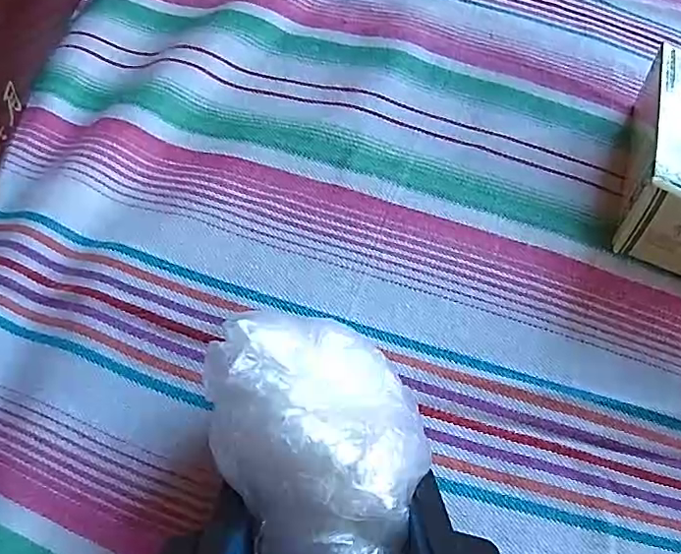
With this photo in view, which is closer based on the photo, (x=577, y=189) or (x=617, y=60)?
(x=577, y=189)

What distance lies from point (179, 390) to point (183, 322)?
0.018m

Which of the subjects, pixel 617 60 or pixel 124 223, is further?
pixel 617 60

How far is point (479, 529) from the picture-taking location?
120 mm

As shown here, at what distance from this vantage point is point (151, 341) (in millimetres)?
142

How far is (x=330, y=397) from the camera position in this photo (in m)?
0.110

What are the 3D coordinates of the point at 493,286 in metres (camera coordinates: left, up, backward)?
(-0.039, -0.002, -0.153)

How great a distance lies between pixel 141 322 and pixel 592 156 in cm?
14.2

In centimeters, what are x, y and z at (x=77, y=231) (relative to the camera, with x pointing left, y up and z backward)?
(7.3, 1.4, -15.7)

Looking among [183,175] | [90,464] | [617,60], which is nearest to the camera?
[90,464]

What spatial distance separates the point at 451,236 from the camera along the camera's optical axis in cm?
16.0

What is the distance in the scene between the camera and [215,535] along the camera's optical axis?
9.2 centimetres

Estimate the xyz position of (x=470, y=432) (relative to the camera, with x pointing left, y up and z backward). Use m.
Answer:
(-0.030, -0.035, -0.133)

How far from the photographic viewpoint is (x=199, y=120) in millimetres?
180

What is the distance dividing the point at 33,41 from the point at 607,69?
7.93 inches

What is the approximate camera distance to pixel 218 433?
0.363ft

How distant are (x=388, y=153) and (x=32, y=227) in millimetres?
104

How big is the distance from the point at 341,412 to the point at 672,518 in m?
0.087

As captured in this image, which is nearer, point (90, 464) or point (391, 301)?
point (90, 464)

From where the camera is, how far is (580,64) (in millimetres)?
200

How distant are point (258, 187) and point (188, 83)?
0.050m

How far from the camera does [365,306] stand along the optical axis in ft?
0.489

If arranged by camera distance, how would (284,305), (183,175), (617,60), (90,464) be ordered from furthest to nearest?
(617,60), (183,175), (284,305), (90,464)
